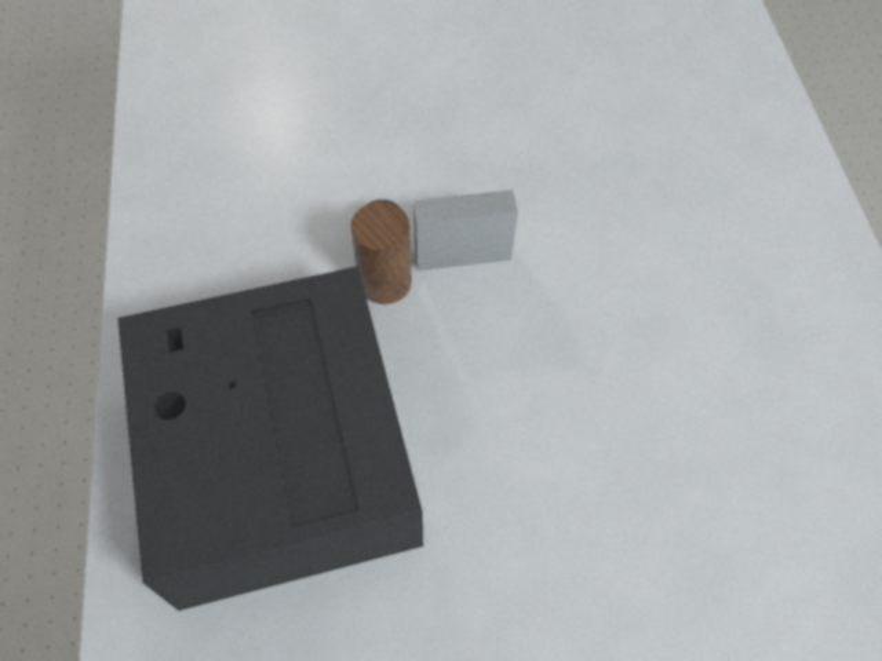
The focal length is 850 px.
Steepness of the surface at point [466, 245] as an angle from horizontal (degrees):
90°
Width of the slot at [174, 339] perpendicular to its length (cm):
0.9 centimetres
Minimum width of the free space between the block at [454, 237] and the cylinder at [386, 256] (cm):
0.6 centimetres
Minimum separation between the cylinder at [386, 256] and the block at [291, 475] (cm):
1.7 centimetres
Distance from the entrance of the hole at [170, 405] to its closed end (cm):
1.9 centimetres
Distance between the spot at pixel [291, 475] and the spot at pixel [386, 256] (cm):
16.6 centimetres
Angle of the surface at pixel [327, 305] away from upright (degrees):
90°
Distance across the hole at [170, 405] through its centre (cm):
1.9 centimetres
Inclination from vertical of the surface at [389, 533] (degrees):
0°
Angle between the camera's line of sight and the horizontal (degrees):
60°
